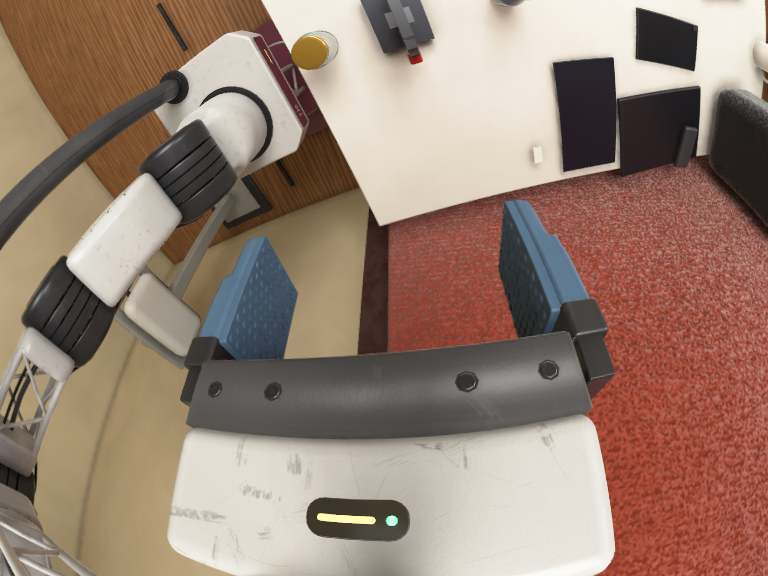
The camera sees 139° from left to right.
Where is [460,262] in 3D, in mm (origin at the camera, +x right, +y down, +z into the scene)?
(179, -60, 723)

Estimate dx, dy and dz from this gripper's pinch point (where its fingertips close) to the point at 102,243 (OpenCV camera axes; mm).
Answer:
(-423, -51, 207)

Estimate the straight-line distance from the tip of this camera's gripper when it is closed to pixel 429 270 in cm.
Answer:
62.3

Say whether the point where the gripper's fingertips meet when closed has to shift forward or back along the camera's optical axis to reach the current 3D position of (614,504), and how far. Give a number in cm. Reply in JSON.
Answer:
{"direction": "forward", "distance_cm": 17.1}

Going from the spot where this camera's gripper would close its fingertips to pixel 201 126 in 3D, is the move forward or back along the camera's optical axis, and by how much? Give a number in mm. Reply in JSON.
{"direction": "forward", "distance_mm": 310}

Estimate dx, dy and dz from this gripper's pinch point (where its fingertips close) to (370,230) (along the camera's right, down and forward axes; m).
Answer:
(-0.047, -0.178, 0.919)

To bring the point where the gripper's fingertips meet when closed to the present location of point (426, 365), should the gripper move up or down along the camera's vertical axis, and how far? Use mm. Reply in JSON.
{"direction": "down", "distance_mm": 32}

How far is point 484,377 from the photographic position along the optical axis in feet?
0.20

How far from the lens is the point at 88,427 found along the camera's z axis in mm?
1050

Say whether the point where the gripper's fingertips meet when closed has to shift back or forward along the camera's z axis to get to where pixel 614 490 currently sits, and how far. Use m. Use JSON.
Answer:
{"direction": "forward", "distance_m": 0.185}

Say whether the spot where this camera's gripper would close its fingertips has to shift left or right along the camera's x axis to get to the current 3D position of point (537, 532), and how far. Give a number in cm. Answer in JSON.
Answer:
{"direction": "right", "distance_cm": 2.5}

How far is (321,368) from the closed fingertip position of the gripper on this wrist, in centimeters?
7.2

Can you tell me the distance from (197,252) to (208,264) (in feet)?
1.75

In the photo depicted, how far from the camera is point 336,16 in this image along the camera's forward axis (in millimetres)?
434

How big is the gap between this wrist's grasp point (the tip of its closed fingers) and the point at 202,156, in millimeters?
490

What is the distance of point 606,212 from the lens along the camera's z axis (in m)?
0.64

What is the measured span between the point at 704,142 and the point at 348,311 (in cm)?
127.9

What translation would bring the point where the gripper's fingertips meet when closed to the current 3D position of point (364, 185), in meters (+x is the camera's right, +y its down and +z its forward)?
(-0.048, -0.232, 0.602)

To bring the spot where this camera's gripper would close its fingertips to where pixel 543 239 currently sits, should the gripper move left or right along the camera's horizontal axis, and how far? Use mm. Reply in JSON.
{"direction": "right", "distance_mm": 50}

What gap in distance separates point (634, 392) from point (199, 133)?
2.821ft
